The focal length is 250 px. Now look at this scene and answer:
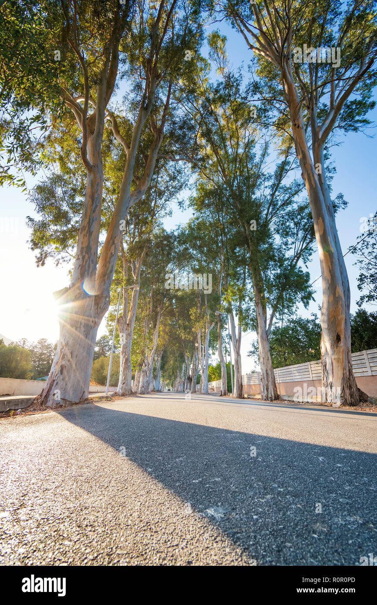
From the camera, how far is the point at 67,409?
5910mm

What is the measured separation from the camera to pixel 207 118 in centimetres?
1486

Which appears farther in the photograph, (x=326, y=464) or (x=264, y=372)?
(x=264, y=372)

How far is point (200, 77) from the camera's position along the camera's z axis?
1423 cm

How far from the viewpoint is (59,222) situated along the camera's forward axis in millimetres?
12539

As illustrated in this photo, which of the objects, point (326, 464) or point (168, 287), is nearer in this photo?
point (326, 464)

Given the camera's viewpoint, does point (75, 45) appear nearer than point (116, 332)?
Yes

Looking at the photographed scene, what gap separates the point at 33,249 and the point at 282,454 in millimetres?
14378

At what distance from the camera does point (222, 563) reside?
1.02 metres

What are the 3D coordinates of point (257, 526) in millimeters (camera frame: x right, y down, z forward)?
(349, 1134, 1257)

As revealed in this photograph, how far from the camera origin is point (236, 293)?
49.4 ft

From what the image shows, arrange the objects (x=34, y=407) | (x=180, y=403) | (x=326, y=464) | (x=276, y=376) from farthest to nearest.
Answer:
1. (x=276, y=376)
2. (x=180, y=403)
3. (x=34, y=407)
4. (x=326, y=464)

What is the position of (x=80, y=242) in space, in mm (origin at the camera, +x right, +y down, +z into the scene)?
(-3237, -1791, 7426)

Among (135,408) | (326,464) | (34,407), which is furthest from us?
(135,408)

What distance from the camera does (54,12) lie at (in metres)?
6.77

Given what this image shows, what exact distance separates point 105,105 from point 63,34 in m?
1.82

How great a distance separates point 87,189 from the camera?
7777 millimetres

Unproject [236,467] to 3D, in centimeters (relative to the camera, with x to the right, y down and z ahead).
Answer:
(41, 141, 212)

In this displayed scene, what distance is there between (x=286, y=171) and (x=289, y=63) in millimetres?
6313

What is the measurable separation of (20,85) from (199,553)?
7.84 metres

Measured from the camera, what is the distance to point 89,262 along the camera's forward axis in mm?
7301

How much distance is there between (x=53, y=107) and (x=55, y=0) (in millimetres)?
4082

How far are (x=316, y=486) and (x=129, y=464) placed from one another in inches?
59.1
